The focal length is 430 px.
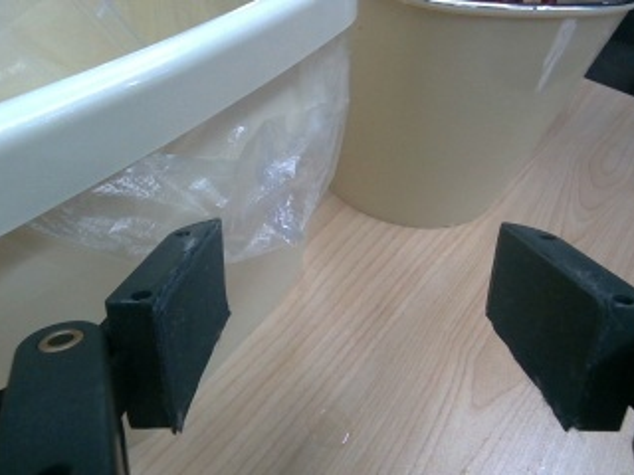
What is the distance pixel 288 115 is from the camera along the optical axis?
12.4 centimetres

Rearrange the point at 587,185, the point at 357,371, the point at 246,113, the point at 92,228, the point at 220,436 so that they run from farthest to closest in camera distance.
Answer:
the point at 587,185, the point at 357,371, the point at 220,436, the point at 246,113, the point at 92,228

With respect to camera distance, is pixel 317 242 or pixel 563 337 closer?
pixel 563 337

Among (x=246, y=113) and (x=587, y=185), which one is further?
(x=587, y=185)

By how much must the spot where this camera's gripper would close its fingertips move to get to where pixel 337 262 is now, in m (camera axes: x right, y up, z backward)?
(0.001, -0.006, -0.125)

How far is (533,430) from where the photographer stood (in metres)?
0.185

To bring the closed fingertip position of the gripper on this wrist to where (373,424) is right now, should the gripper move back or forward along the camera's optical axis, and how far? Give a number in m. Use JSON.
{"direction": "forward", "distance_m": 0.069}

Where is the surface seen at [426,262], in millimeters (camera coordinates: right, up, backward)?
(62, -14, -243)

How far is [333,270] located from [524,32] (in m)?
0.140

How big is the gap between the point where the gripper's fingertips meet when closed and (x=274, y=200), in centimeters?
2.8

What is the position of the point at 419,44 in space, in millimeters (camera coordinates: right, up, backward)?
(42, 79, -174)

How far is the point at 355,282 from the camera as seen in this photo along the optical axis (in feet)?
0.757

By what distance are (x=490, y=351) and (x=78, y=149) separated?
0.198 meters

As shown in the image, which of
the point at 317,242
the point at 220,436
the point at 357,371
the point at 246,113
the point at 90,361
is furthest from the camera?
the point at 317,242

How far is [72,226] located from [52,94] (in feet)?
0.079

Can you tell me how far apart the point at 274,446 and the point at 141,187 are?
0.422 ft

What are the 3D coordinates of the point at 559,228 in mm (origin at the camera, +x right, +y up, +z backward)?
(154, 6, -270)

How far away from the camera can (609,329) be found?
69 mm

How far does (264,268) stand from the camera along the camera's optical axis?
7.30 inches

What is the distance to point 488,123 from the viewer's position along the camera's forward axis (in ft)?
0.674

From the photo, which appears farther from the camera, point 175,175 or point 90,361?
point 175,175

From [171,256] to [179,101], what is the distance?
0.107 feet

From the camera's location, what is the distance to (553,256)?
8.4cm

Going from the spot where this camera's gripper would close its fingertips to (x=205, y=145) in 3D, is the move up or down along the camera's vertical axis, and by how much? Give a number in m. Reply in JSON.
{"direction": "up", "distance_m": 0.029}

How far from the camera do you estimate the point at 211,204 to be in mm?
100

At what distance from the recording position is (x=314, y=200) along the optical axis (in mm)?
127

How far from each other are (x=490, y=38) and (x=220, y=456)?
0.198 m
